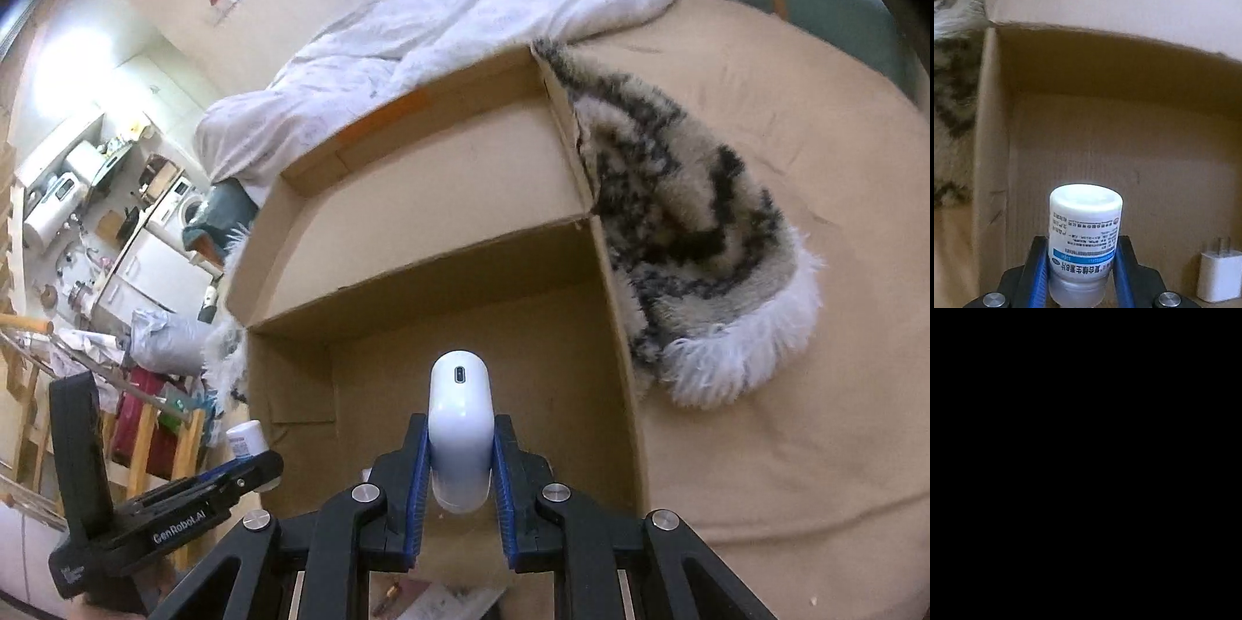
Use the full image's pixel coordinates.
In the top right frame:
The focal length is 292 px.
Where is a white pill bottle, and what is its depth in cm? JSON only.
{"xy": [1081, 239], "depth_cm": 9.6}
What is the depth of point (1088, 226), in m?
0.094
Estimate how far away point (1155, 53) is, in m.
0.144
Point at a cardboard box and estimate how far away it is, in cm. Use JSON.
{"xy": [1178, 149], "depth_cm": 24.1}
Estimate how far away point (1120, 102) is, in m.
0.234
